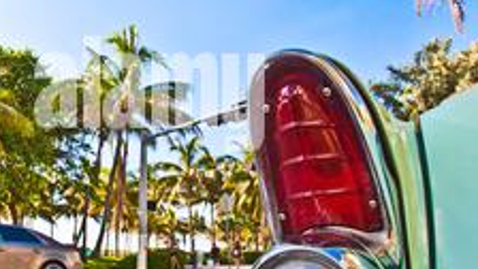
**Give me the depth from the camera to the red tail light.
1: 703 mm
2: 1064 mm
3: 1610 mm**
1

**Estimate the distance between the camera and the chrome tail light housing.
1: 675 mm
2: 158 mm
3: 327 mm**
1

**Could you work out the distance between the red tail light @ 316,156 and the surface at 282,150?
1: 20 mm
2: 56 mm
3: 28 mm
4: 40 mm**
4

